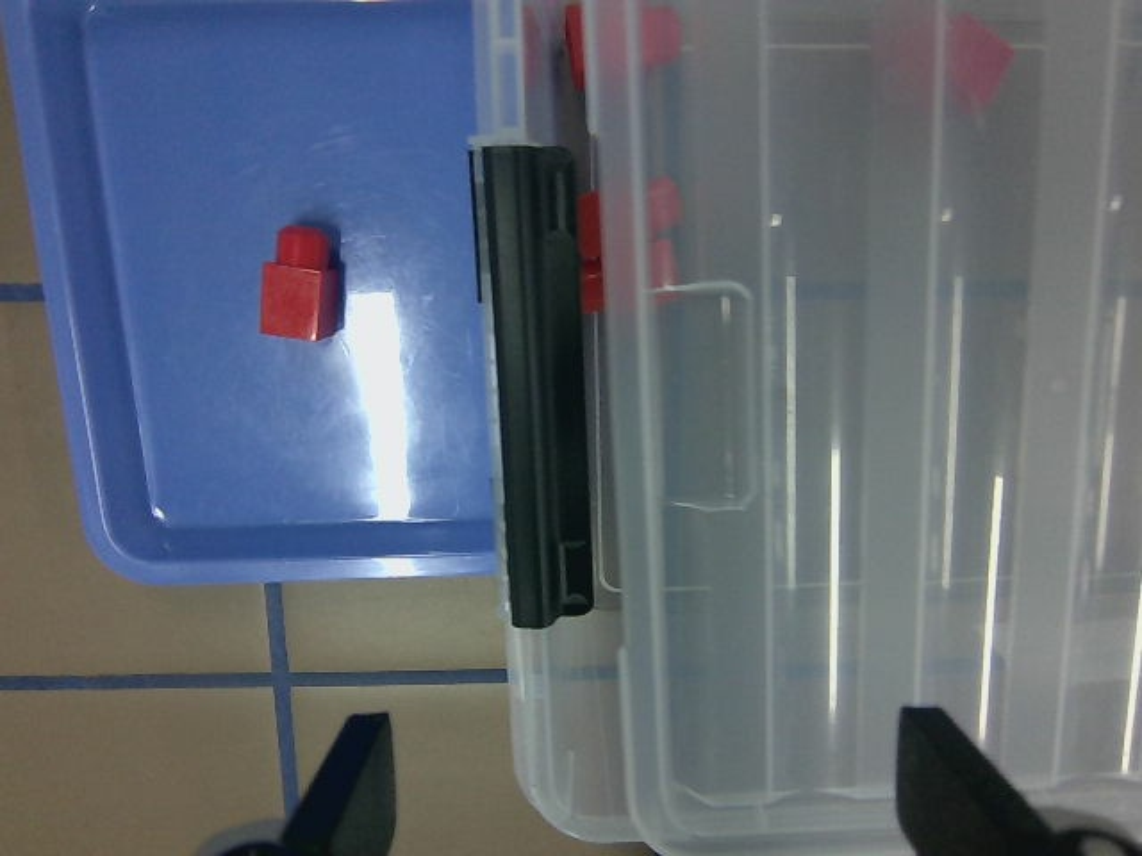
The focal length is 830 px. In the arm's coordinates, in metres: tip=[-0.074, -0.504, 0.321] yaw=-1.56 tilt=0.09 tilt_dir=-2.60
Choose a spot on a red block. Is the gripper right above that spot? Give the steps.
Red block: pixel (298, 284)
Spot straight below the gripper: (591, 502)
Gap right in the image ≈ -0.143 m
Gap up in the image ≈ 0.084 m
Image right, in the arm's axes = (cos(yaw), sin(yaw)) = (cos(-1.56), sin(-1.56)) = (0.011, -1.000)
Image up, in the arm's axes = (-sin(yaw), cos(yaw)) = (1.000, 0.011)
Move = gap right × image right + gap up × image up = -0.143 × (0.011, -1.000) + 0.084 × (1.000, 0.011) = (0.082, 0.144) m
Target = tip + move = (-0.074, -0.504) + (0.082, 0.144) = (0.008, -0.360) m
Distance to move = √(0.082² + 0.144²) = 0.166 m
Lined up (within 0.02 m)? 0.166 ≥ 0.02, so no
